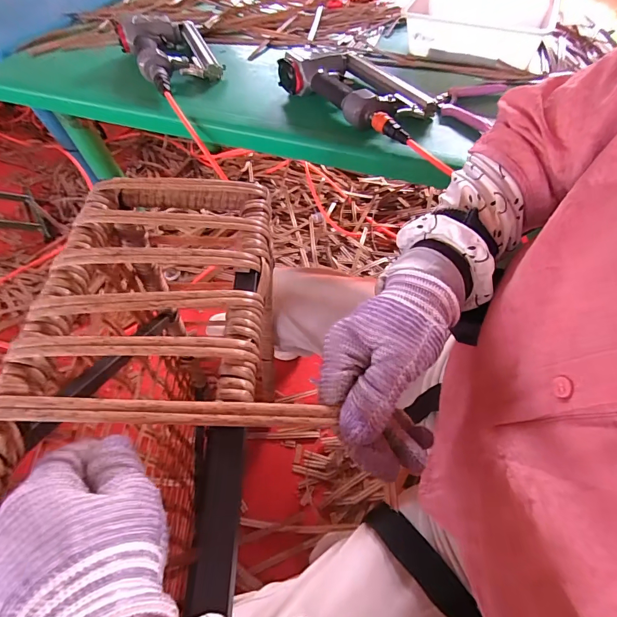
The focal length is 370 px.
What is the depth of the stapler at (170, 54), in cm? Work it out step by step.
Endpoints: (117, 22), (221, 78)
Actual size ≈ 23.4 cm
Size in pixels = √((221 - 117)² + (78 - 22)²) = 118 px
Depth = focal length × actual size / size in pixels = 370 × 23.4 / 118 = 73.4 cm
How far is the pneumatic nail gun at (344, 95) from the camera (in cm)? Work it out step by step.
Endpoints: (277, 69), (411, 138)
Actual size ≈ 25.5 cm
Size in pixels = √((411 - 277)² + (138 - 69)²) = 151 px
Depth = focal length × actual size / size in pixels = 370 × 25.5 / 151 = 62.5 cm
